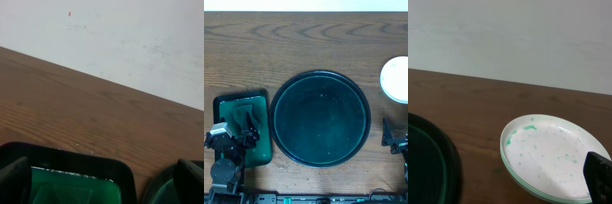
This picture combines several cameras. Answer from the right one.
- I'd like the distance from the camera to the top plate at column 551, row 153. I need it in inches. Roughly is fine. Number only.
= 13
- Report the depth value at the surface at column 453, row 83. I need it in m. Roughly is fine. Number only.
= 0.56
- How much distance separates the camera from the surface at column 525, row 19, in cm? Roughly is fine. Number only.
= 53
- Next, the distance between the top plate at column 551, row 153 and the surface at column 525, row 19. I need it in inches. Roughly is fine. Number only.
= 15
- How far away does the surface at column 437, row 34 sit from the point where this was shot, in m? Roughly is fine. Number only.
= 0.56
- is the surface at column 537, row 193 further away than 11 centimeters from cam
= yep
